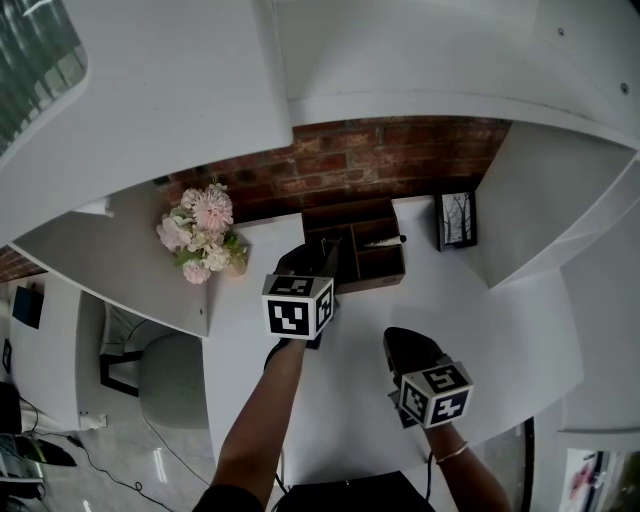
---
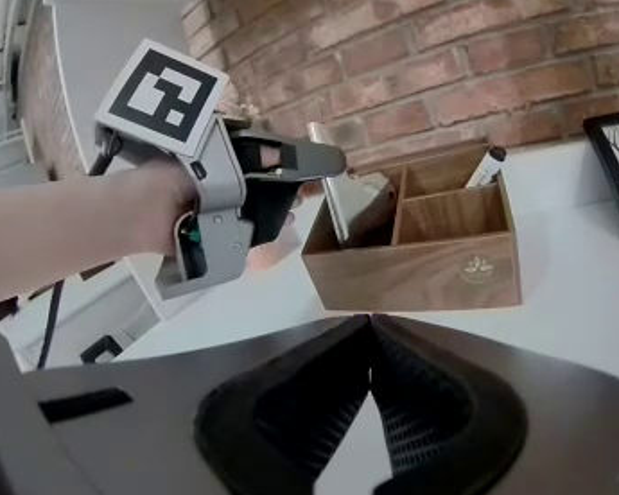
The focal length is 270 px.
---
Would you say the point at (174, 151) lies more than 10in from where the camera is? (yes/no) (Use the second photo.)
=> no
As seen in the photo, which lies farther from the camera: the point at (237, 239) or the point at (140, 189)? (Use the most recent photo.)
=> The point at (237, 239) sits farther back.
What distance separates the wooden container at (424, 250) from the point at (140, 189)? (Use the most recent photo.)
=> 8.0in
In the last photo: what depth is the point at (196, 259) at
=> Approximately 7.4in.
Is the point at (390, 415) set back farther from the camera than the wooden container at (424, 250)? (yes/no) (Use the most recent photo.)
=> no
